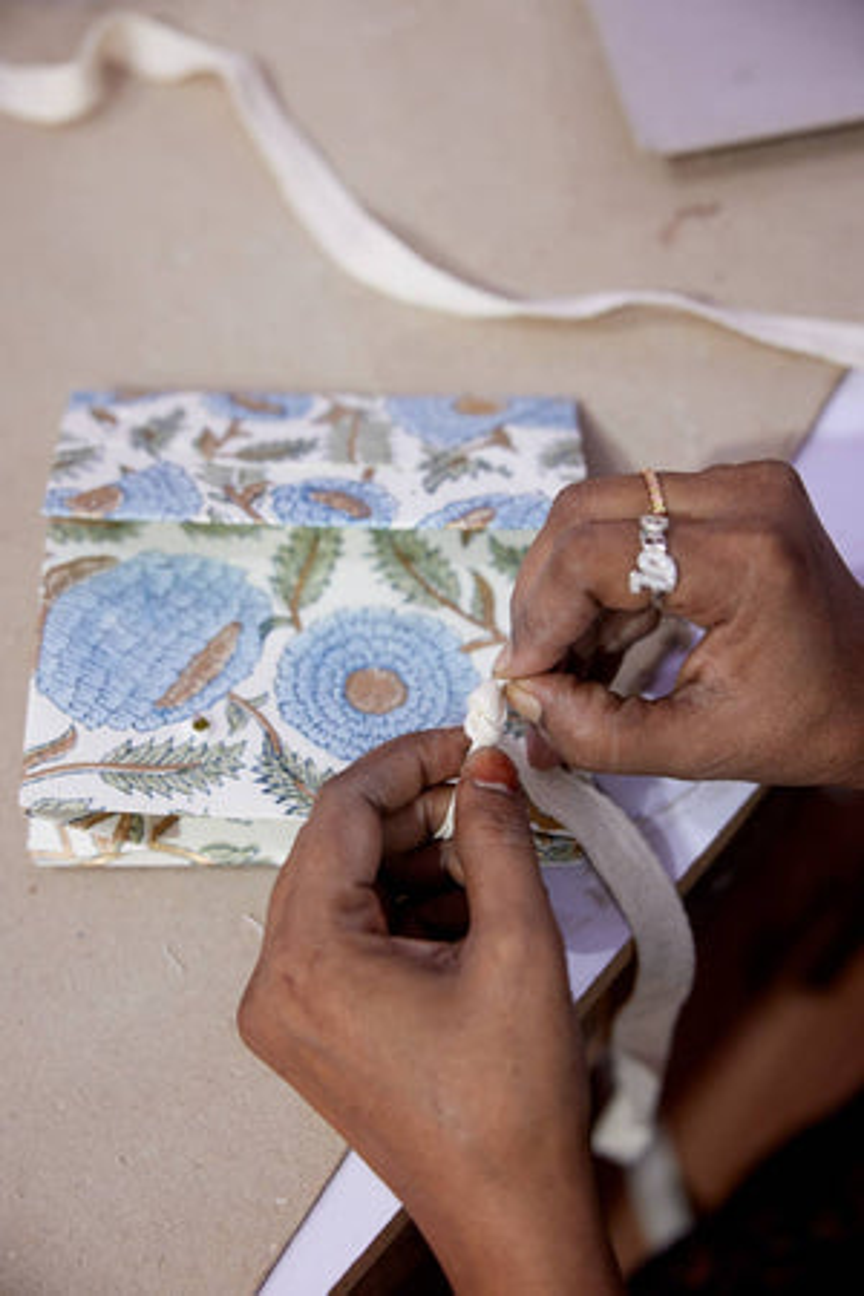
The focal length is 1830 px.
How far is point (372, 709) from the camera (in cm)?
49.0
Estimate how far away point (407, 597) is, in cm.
51.1
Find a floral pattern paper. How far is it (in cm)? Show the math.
Location: (266, 606)
Endpoints: (24, 790), (571, 404)
Span in the image = sqrt((571 - 24)^2 + (790 - 404)^2) = 669 px
True span: about 18.5 cm
Distance from the camera = focal length * true span / span in the image = 1830 * 18.5 / 669 = 50.6 cm
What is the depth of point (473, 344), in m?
0.604
